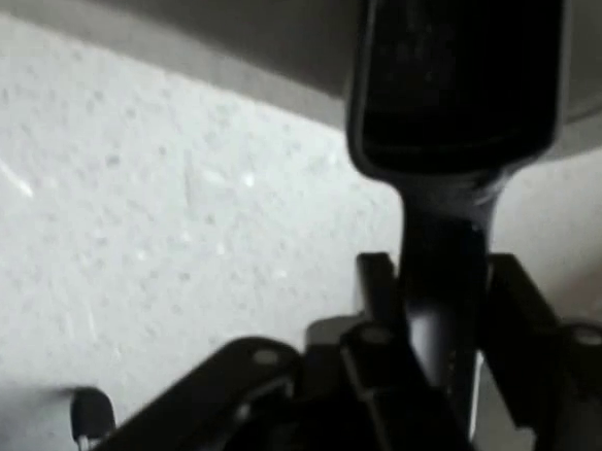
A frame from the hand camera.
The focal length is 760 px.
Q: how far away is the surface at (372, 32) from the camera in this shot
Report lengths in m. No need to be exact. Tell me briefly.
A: The distance from the camera to the surface at (372, 32) is 0.14 meters.
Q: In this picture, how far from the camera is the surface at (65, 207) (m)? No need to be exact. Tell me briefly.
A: Seen from the camera, the surface at (65, 207) lies at a depth of 0.24 meters.
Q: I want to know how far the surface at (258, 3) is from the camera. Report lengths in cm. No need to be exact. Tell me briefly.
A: The range from the camera to the surface at (258, 3) is 20 centimeters.
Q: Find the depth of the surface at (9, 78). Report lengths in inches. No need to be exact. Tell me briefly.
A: Looking through the camera, the surface at (9, 78) is about 8 inches away.
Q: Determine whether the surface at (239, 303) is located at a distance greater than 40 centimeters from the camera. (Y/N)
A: N
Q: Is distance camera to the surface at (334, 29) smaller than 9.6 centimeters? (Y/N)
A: N
